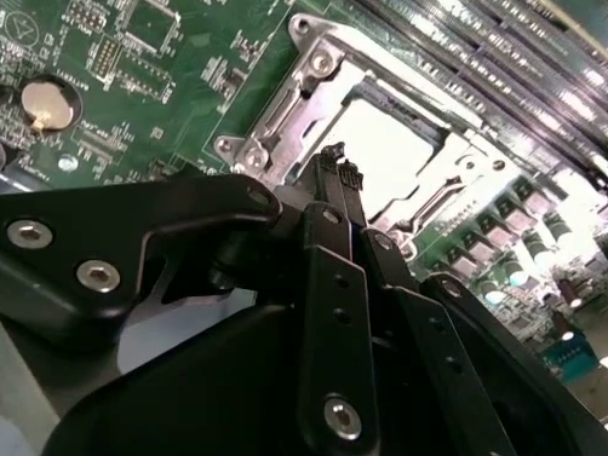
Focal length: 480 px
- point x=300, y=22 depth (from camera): 16.4 cm.
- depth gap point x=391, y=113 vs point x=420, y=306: 7.5 cm.
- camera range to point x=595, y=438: 8.8 cm.
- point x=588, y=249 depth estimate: 21.5 cm.
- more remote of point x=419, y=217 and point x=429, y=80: Point x=419, y=217.
